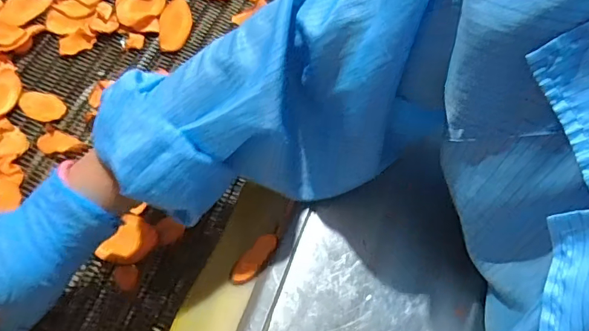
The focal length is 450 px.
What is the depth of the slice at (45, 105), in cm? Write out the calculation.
Opposite edges: (17, 103), (67, 110)
Actual size ≈ 5.1 cm
Size in the image = √((67 − 17)² + (110 − 103)²) = 50 px
Distance from the camera = focal length × actual size ÷ size in the image = 450 × 5.1 ÷ 50 = 45.9 cm
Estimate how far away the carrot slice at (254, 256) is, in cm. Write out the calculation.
Opposite edges: (277, 235), (232, 283)
Actual size ≈ 5.3 cm
Size in the image = √((277 − 232)² + (283 − 235)²) = 66 px
Distance from the camera = focal length × actual size ÷ size in the image = 450 × 5.3 ÷ 66 = 36.1 cm
